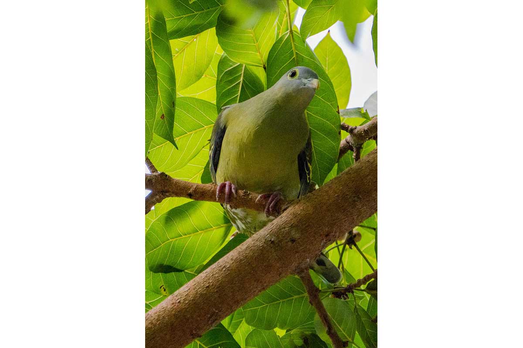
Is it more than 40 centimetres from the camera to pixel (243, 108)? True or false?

true

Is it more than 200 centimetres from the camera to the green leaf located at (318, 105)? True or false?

false

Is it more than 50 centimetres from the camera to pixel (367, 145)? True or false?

true

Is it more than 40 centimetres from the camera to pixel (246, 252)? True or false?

true

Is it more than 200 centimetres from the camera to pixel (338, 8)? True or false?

false

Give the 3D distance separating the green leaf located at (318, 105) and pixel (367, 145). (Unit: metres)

Around 0.078 metres.

